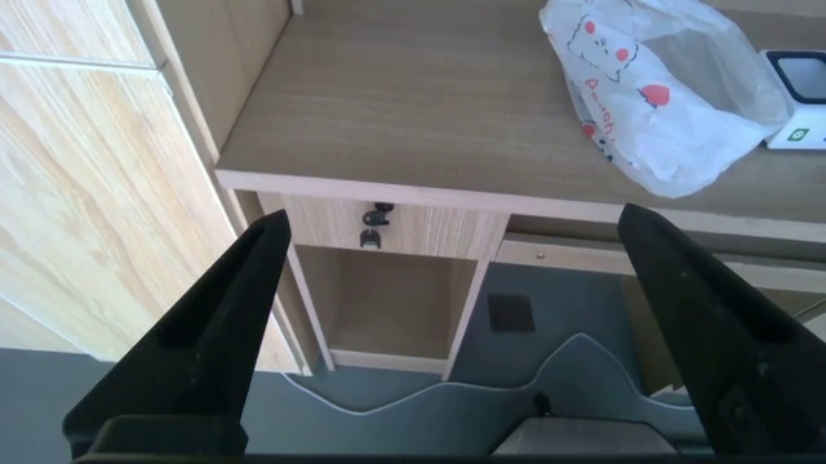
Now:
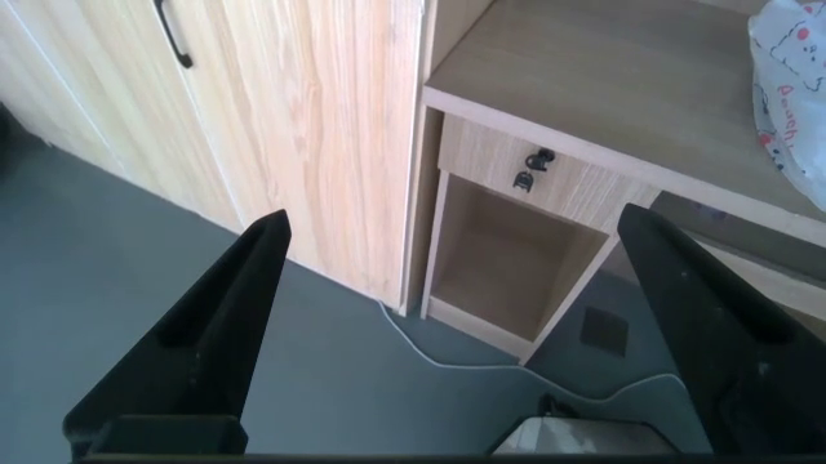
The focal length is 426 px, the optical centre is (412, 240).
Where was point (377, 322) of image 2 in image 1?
[284, 393]
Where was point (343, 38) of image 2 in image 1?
[85, 137]
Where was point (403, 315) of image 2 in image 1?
[309, 374]
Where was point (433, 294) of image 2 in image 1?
[331, 347]
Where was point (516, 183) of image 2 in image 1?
[363, 242]
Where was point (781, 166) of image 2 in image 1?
[611, 157]
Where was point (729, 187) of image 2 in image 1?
[572, 197]
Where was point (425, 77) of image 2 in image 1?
[213, 159]
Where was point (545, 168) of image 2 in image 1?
[387, 220]
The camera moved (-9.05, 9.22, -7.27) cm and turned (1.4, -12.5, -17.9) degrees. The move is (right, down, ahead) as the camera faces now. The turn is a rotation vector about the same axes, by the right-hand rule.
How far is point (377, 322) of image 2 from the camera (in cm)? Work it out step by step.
Same point in image 1: (284, 393)
Lens distortion: small
Without the rotation = (284, 393) rotated by (-1.4, 12.5, 17.9) degrees = (339, 366)
Shift in y = 366 - 322 = 44 px
Pixels from centre = 366 - 240 = 126 px
Depth = (focal length * move down - pixels from centre * move ahead) / shift = (426 * 9.22 - 126 * (-7.27)) / 44 = (3927.72 - (-916.02)) / 44 = 4843.74 / 44 = 110.1 cm
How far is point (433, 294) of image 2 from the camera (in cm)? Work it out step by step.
Same point in image 1: (331, 347)
Lens distortion: small
Without the rotation = (331, 347) rotated by (-1.4, 12.5, 17.9) degrees = (393, 340)
Shift in y = 340 - 294 = 46 px
Pixels from centre = 340 - 240 = 100 px
Depth = (focal length * move down - pixels from centre * move ahead) / shift = (426 * 9.22 - 100 * (-7.27)) / 46 = (3927.72 - (-727)) / 46 = 4654.72 / 46 = 101.2 cm
